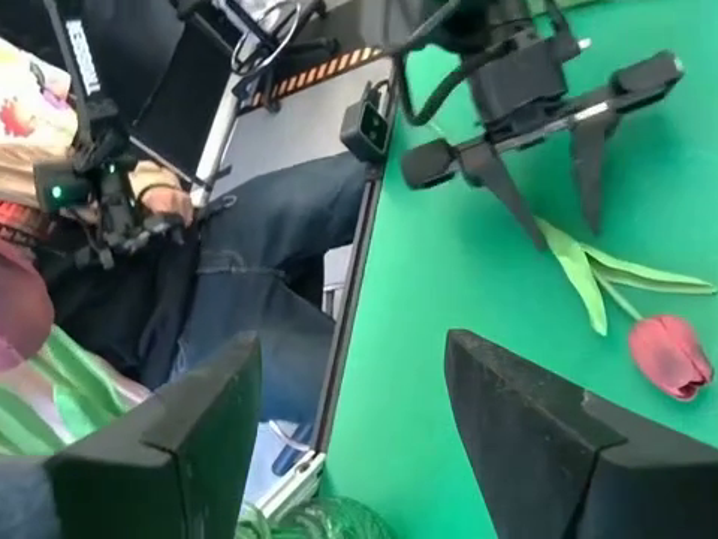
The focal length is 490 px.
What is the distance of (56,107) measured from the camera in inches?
69.80

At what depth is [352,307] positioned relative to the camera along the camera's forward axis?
1.508ft

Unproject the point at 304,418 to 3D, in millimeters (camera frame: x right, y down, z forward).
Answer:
(-77, 206, 667)

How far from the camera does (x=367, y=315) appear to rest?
45.0 centimetres

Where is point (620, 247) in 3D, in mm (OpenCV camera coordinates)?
(181, -15, 353)

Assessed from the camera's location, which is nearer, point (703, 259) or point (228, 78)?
point (703, 259)

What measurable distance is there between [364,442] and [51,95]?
200.6 centimetres

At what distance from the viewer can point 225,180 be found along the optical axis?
2390 millimetres

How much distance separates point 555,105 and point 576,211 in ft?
0.28

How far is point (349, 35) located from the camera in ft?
7.36

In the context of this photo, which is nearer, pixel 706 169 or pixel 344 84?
pixel 706 169

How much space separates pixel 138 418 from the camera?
6.2 cm

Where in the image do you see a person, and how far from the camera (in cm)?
[243, 285], 78.3 cm

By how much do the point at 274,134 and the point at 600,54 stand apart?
2.02m

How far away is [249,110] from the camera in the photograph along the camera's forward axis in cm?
255.8

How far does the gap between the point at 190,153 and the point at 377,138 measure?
85.44 inches

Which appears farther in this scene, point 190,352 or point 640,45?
point 190,352

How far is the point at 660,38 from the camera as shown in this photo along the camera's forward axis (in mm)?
408
